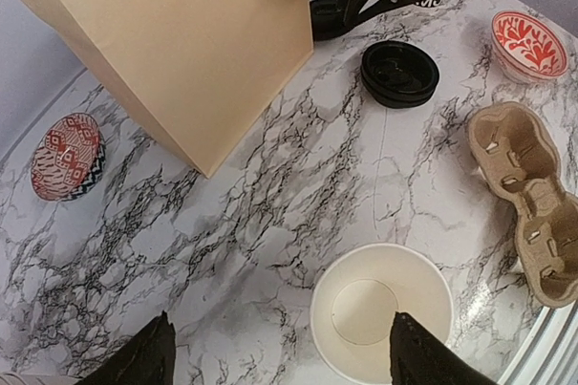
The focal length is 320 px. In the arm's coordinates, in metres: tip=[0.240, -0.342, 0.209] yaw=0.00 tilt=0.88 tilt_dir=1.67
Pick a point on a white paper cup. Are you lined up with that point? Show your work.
White paper cup: pixel (347, 301)
Going straight down, the gripper lands at: (309, 318)
Error right in the picture ≈ 0.035 m
Error up in the picture ≈ 0.014 m
Picture right, in the arm's axes = (cos(yaw), sin(yaw)) = (cos(0.00), sin(0.00)) = (1.000, 0.000)
Picture up, in the arm's axes = (-sin(yaw), cos(yaw)) = (0.000, 1.000)
Move = error right × picture right + error up × picture up = 0.035 × (1.000, 0.000) + 0.014 × (0.000, 1.000) = (0.035, 0.014) m
New position = tip + move = (0.240, -0.342) + (0.035, 0.014) = (0.275, -0.328) m
Distance to move = √(0.035² + 0.014²) = 0.038 m
Lined up (within 0.02 m)? 0.038 ≥ 0.02, so no
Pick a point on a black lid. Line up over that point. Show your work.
Black lid: pixel (400, 74)
Going straight down, the gripper lands at: (309, 318)
Error right in the picture ≈ 0.121 m
Error up in the picture ≈ 0.249 m
Picture right, in the arm's axes = (cos(yaw), sin(yaw)) = (cos(0.00), sin(0.00)) = (1.000, 0.000)
Picture up, in the arm's axes = (-sin(yaw), cos(yaw)) = (0.000, 1.000)
Move = error right × picture right + error up × picture up = 0.121 × (1.000, 0.000) + 0.249 × (0.000, 1.000) = (0.121, 0.249) m
New position = tip + move = (0.240, -0.342) + (0.121, 0.249) = (0.361, -0.093) m
Distance to move = √(0.121² + 0.249²) = 0.277 m
Lined up before moving (within 0.02 m)? 0.277 ≥ 0.02, so no
